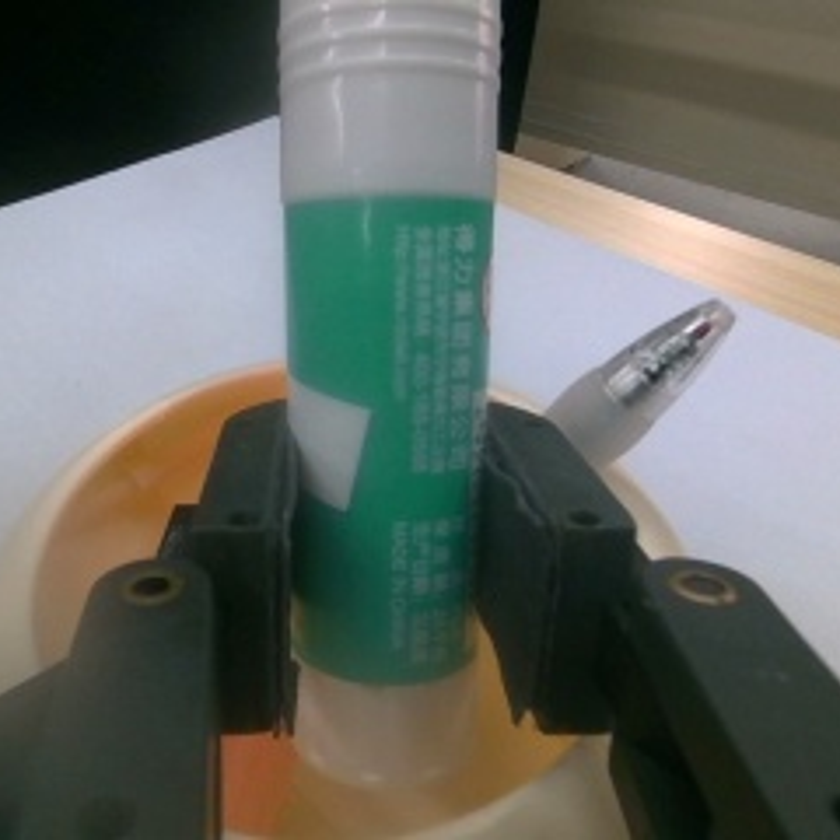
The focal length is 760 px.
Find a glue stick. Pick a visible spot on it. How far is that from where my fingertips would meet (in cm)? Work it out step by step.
Where the fingertips would meet: at (376, 477), depth ≈ 11.2 cm
Glue stick: at (386, 61), depth ≈ 8.0 cm
Ahead = object depth − fingertip depth = 8.0 − 11.2 = -3.2 cm
Right of the fingertips ≈ -0.1 cm
Down from the fingertips ≈ -4.6 cm
Total distance = √(ahead² + right² + down²) = √((-3.2)² + (-0.1)² + (-4.6)²) = 5.6 cm
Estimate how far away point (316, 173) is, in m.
0.086
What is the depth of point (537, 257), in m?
0.351
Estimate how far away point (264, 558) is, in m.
0.073
